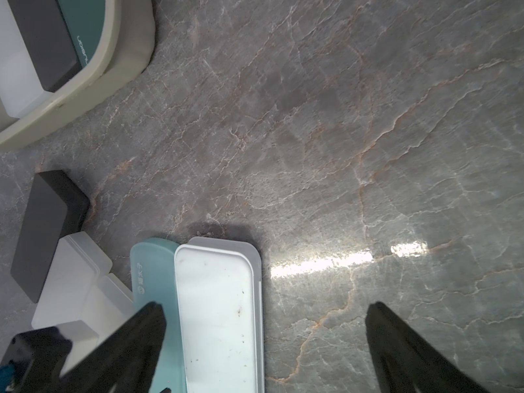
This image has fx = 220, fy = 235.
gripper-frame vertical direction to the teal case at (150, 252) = down
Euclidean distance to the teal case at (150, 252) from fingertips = 19.9 centimeters
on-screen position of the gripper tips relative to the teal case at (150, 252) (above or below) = below
